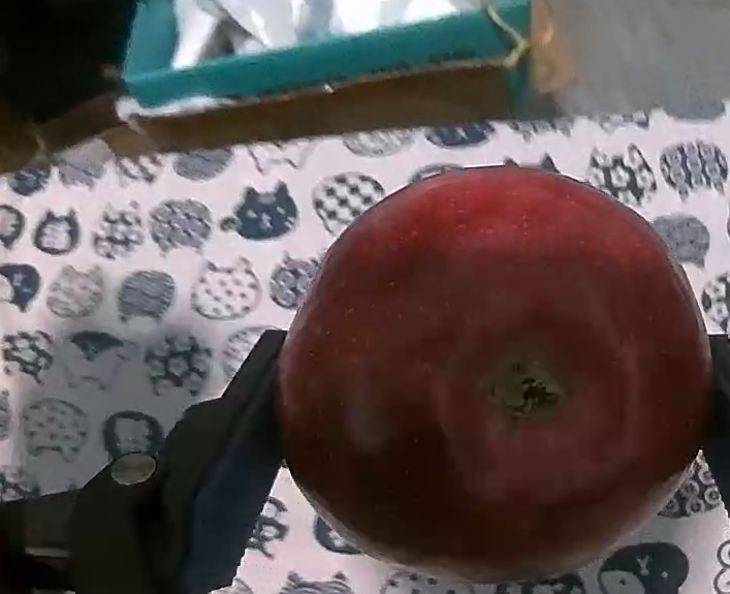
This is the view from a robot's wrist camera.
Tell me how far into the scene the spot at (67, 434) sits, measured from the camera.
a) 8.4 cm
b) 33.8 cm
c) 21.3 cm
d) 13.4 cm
b)
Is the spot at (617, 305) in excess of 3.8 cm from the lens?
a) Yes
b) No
a)
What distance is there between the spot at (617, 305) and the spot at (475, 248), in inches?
0.8 in
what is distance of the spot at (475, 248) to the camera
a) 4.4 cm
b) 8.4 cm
b)
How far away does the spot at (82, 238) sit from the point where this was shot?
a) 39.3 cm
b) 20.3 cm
a)
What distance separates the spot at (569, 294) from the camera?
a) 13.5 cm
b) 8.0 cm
b)
